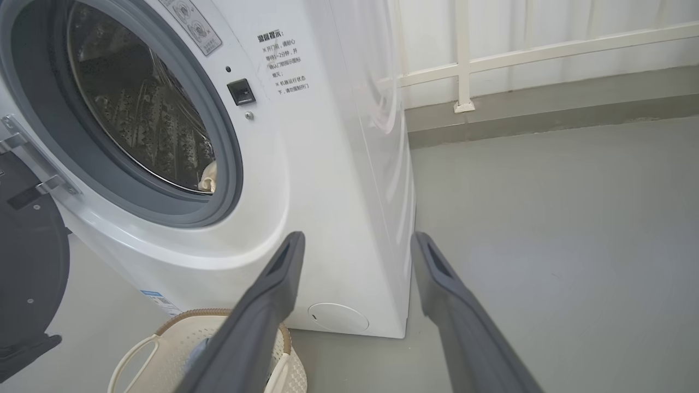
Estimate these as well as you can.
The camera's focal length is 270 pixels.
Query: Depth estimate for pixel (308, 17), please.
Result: 18.1 cm.
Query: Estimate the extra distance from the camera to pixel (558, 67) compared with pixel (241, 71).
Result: 64.9 cm.
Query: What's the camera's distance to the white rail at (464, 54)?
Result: 80.7 cm.
